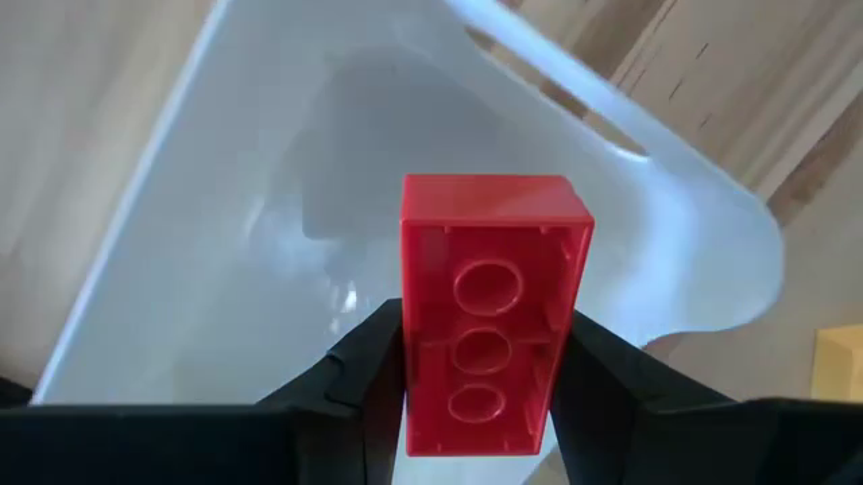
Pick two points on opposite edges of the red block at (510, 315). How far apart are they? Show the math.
Real size ≈ 3.2 cm
Opposite edges: (402, 315), (571, 315)
Apparent size = 571 − 402 = 169 px
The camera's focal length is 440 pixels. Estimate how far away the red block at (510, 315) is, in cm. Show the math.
Depth = focal length × real size / apparent size = 440 × 3.2 / 169 = 8.3 cm
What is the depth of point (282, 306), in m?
0.187
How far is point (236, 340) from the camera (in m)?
0.191
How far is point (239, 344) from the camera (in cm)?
19.1
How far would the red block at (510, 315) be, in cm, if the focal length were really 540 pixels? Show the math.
Depth = focal length × real size / apparent size = 540 × 3.2 / 169 = 10.2 cm
